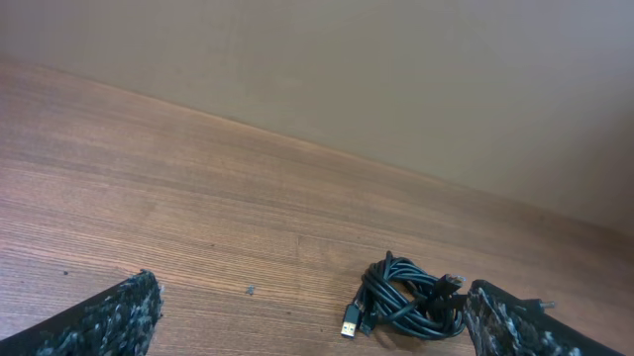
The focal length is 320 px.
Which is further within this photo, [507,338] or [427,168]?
[427,168]

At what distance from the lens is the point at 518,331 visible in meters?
0.07

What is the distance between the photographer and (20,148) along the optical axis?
347mm

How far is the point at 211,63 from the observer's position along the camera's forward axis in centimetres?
54.9

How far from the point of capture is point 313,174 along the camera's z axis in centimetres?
52.7

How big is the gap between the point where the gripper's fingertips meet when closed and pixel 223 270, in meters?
0.23

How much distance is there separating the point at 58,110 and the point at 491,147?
0.76 m

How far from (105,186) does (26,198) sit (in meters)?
0.07

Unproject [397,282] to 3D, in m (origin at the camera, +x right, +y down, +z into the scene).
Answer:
(0.093, 0.121, 0.374)

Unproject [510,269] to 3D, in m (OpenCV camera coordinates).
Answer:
(0.297, 0.140, 0.490)

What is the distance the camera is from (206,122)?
55.1cm

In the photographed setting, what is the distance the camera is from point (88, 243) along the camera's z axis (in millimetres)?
279

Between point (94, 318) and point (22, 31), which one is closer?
point (94, 318)

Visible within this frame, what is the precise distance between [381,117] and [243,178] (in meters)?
0.31

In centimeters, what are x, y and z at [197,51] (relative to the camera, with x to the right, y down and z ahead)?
(-20.2, -21.4, 53.8)

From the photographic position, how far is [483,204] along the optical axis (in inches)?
26.45

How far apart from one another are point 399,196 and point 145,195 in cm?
39.8

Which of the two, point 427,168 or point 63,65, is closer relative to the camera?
point 63,65

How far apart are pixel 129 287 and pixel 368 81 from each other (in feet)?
1.84

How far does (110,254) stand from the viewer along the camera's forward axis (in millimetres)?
278

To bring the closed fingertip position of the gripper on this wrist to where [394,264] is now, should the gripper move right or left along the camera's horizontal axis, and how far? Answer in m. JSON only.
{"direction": "right", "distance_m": 0.086}

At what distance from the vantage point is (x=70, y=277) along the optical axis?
250 millimetres

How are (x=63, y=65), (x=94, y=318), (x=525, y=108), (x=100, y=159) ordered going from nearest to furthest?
(x=94, y=318) < (x=100, y=159) < (x=63, y=65) < (x=525, y=108)

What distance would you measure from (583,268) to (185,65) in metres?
0.80

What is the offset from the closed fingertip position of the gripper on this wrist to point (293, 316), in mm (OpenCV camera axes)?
(-21, 91, 195)

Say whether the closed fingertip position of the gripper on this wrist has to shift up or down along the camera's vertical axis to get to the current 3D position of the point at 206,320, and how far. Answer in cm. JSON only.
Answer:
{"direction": "down", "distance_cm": 8.1}

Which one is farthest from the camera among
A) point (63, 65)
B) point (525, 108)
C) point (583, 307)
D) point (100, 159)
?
point (525, 108)
